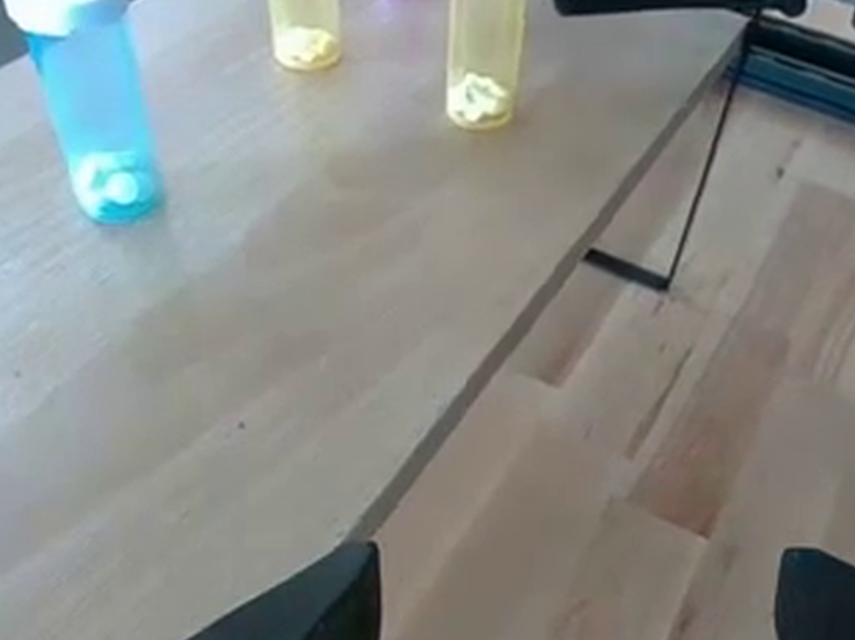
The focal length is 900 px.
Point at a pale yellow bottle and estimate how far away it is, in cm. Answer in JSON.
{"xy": [484, 4], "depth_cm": 25.9}
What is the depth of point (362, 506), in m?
0.191
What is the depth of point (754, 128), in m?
0.588
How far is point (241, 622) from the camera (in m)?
0.081
